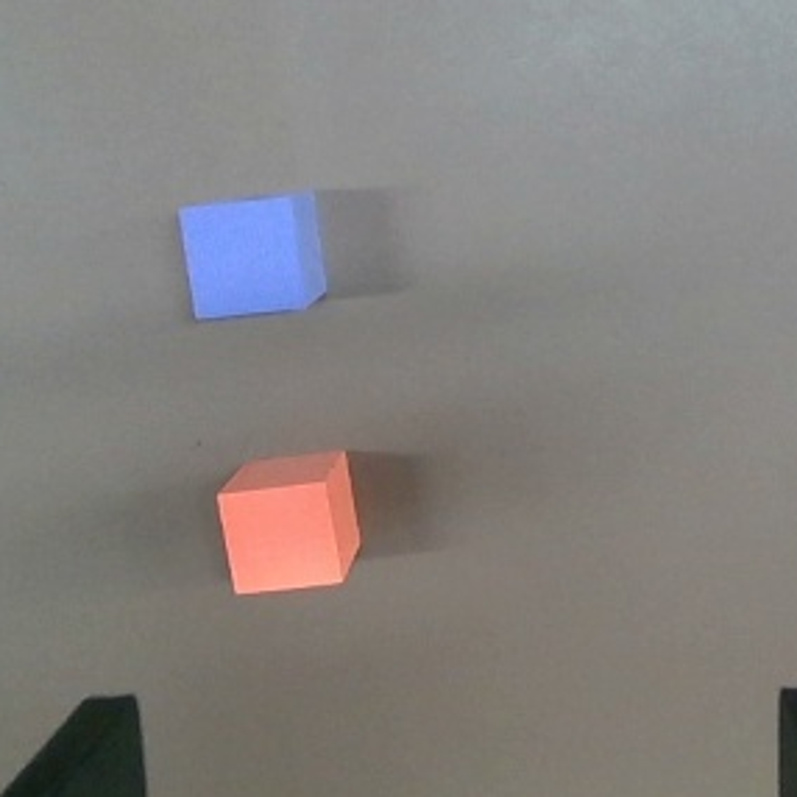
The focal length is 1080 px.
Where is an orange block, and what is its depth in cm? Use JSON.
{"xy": [288, 514], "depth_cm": 59.7}
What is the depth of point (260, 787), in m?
0.699
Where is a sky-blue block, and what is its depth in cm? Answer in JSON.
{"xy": [252, 249], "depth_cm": 56.5}
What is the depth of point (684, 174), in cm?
61.6
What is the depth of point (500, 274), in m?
0.630
